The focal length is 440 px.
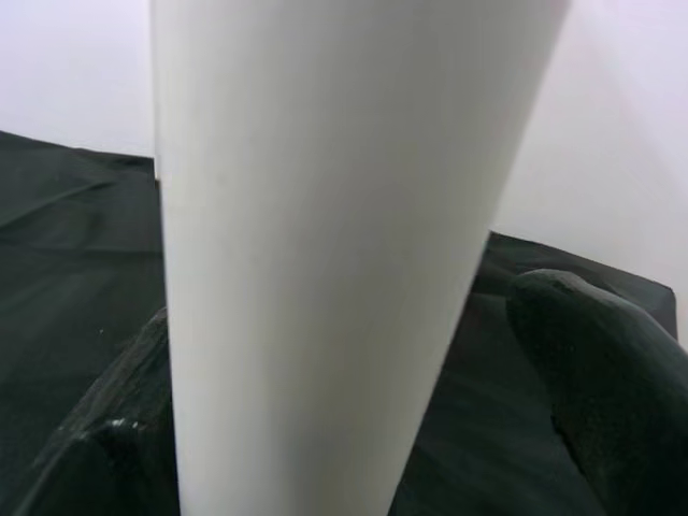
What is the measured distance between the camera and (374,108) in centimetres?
7.4

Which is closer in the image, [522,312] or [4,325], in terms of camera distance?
[522,312]

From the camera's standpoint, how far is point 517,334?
91 millimetres

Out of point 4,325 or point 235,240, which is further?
point 4,325

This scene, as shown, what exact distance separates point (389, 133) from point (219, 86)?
31mm

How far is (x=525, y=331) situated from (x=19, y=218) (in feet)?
1.359

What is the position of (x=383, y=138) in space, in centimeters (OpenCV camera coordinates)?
(0.6, -1.9, 7.3)

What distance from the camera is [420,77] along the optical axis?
0.257 feet

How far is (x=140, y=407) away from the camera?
0.177 ft

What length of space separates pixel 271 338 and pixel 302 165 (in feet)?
0.065

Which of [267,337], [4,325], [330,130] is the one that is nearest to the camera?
[267,337]

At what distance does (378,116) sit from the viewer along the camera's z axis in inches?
2.93

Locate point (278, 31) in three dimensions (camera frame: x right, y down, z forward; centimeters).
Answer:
(-1.3, -4.3, 8.6)

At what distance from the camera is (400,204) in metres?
0.075

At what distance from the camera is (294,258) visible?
4.8 centimetres

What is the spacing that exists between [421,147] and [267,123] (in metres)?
0.028

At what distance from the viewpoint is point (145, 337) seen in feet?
0.201

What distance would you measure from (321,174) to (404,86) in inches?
1.45

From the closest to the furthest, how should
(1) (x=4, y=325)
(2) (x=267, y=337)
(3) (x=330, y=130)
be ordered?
(2) (x=267, y=337) → (3) (x=330, y=130) → (1) (x=4, y=325)

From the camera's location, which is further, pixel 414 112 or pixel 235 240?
pixel 414 112

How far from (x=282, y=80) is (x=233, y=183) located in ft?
0.070

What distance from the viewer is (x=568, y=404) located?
0.237 feet

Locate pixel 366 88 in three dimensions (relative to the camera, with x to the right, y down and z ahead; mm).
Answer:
(3, -28, 74)
